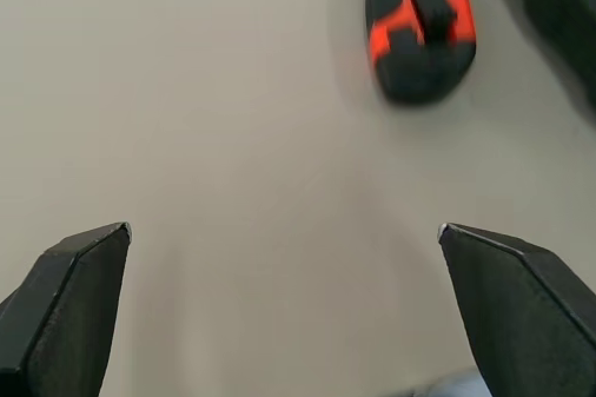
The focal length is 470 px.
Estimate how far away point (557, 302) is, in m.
0.07
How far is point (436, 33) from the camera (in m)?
0.16
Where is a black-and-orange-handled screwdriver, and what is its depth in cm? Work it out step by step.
Position in the image: (418, 13)
Edge pixels: (367, 20), (471, 7)
Apparent size = √((471 - 367)² + (20 - 7)²) = 105 px
Real size ≈ 3.7 cm
Distance = focal length × real size / apparent size = 470 × 3.7 / 105 = 16.6 cm
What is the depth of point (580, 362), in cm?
6.1
